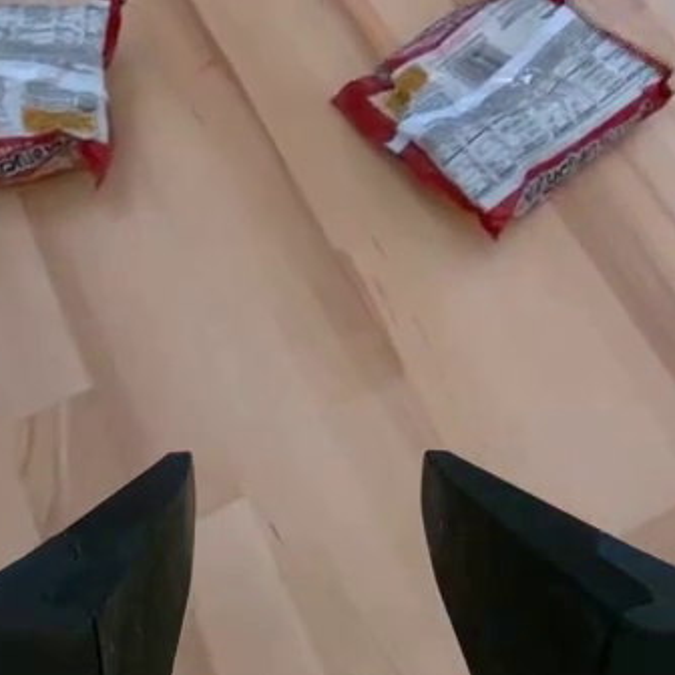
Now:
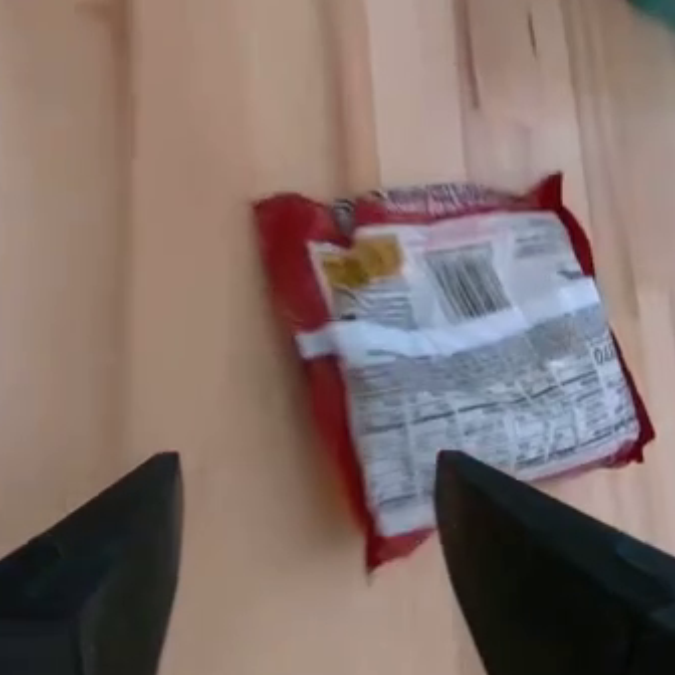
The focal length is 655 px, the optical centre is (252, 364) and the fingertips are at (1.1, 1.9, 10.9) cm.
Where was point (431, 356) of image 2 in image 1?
[468, 111]
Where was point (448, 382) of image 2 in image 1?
[484, 116]
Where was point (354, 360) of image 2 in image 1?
[418, 134]
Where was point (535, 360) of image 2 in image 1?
[542, 74]
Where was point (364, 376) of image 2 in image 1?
[428, 137]
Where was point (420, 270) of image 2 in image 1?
[442, 72]
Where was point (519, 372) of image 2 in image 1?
[533, 87]
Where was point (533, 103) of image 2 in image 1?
out of view
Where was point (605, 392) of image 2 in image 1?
[605, 63]
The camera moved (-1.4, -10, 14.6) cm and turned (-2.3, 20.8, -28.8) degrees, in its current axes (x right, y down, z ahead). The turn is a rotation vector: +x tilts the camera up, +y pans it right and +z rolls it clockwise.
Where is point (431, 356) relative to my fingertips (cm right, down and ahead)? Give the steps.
In image 1: (468, 111)
Lens distortion: small
With the camera's turn undone = (468, 111) rotated by (2.3, -20.8, 28.8) degrees = (327, 173)
Disparity in y = 173 - 356 = -183 px
Pixels from centre = 173 - 364 = -191 px
Depth = (focal length × move down - pixels from centre × move ahead) / disparity = (655 × (-10) - (-191) × 14.6) / (-183) = (-6550 - (-2788.6)) / (-183) = -3761.4 / (-183) = 20.6 cm
Right of the camera = (x - centre x) × depth / focal length = (431 - 252) × 20.6 / 655 = 5.6 cm
Down from the camera = (y - centre y) × depth / focal length = (356 - 364) × 20.6 / 655 = -0.3 cm
From the fingertips = (right, down, depth) - fingertips = (5.6, -0.3, 20.6) - (1.1, 1.9, 10.9) = (4.5, -2.2, 9.7) cm
If I closed now, would that point be between the fingertips? no
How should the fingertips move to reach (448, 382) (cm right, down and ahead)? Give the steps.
In image 1: (484, 116)
Lens distortion: small
With the camera's turn undone = (484, 116) rotated by (2.3, -20.8, 28.8) degrees = (336, 186)
Disparity in y = 186 - 382 = -196 px
Pixels from centre = 186 - 364 = -178 px
Depth = (focal length × move down - pixels from centre × move ahead) / disparity = (655 × (-10) - (-178) × 14.6) / (-196) = (-6550 - (-2598.8)) / (-196) = -3951.2 / (-196) = 20.2 cm
Right of the camera = (x - centre x) × depth / focal length = (448 - 252) × 20.2 / 655 = 6.0 cm
Down from the camera = (y - centre y) × depth / focal length = (382 - 364) × 20.2 / 655 = 0.6 cm
From the fingertips = (right, down, depth) - fingertips = (6.0, 0.6, 20.2) - (1.1, 1.9, 10.9) = (4.9, -1.3, 9.3) cm
If I closed now, would that point be between the fingertips? no
